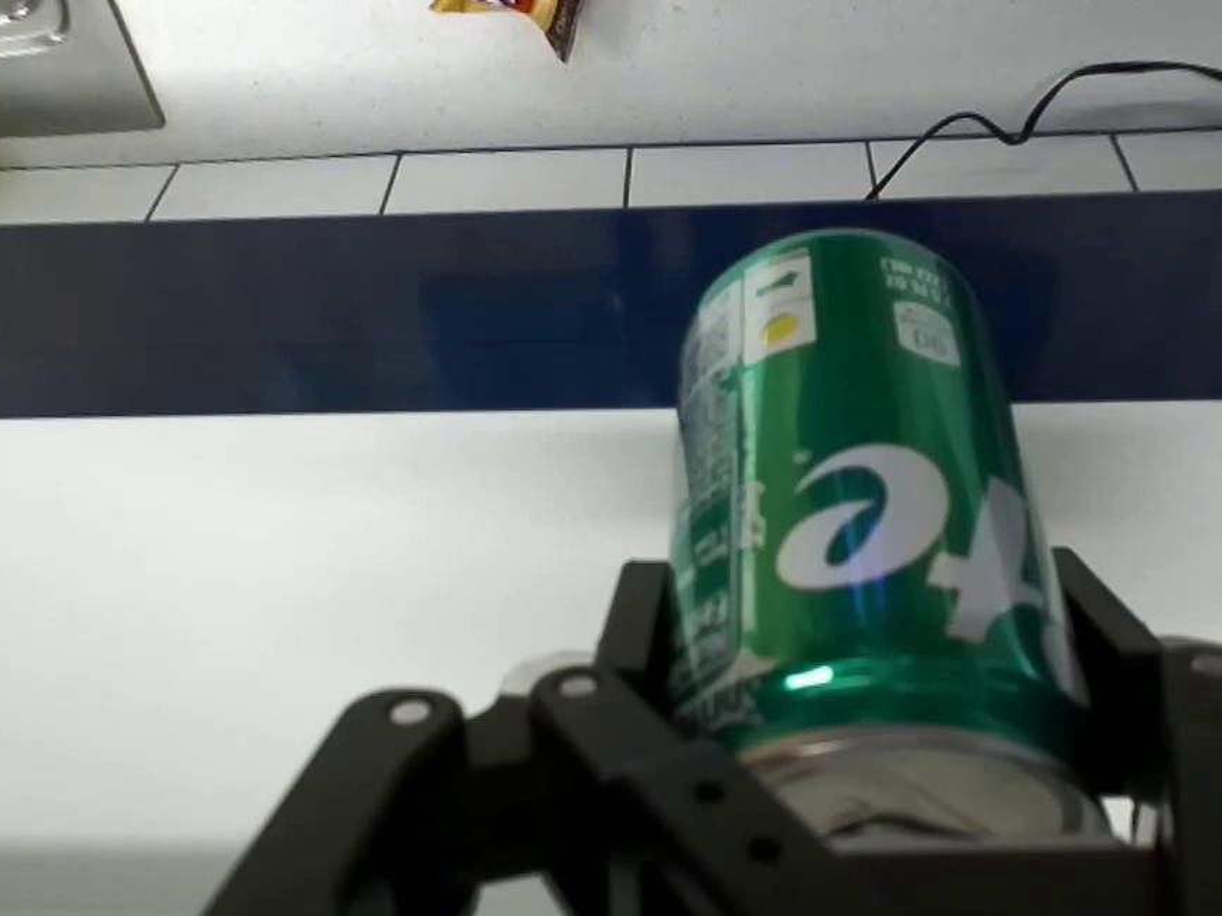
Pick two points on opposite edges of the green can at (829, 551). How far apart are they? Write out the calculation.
Real span ≈ 5.1 cm
Endpoints: (675, 576), (1035, 519)
Span in the image = sqrt((1035 - 675)^2 + (576 - 519)^2) = 364 px
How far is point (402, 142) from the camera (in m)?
0.901
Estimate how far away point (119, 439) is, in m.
0.229
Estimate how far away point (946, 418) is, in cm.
15.0
